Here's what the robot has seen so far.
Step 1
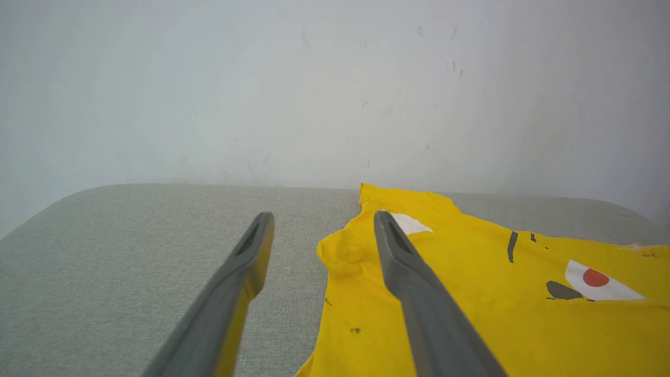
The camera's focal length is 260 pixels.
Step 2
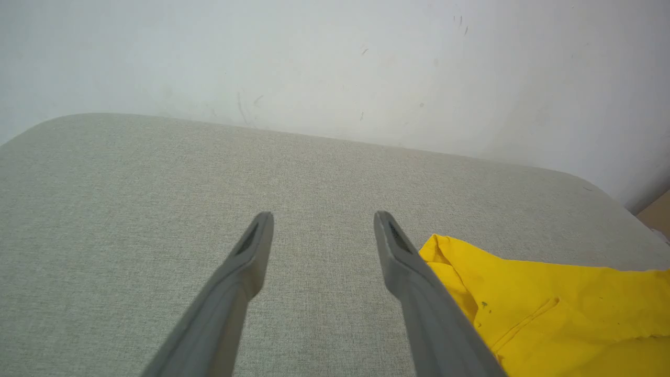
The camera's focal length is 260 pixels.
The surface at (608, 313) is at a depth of 242 millimetres.
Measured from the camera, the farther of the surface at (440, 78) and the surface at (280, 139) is the surface at (440, 78).
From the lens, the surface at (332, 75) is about 533 millimetres away.
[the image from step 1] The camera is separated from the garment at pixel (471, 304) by 243 millimetres.
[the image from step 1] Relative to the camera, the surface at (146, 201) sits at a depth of 388 millimetres.
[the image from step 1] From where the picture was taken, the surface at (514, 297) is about 254 millimetres away.
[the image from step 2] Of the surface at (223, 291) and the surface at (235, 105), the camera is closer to the surface at (223, 291).
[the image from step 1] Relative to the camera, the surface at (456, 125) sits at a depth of 556 millimetres.
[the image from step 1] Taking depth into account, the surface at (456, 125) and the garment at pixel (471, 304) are 415 millimetres apart.
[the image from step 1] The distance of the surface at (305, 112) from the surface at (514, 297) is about 448 millimetres.
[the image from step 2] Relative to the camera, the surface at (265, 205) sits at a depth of 285 millimetres.
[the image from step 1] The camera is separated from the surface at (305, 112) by 533 millimetres.
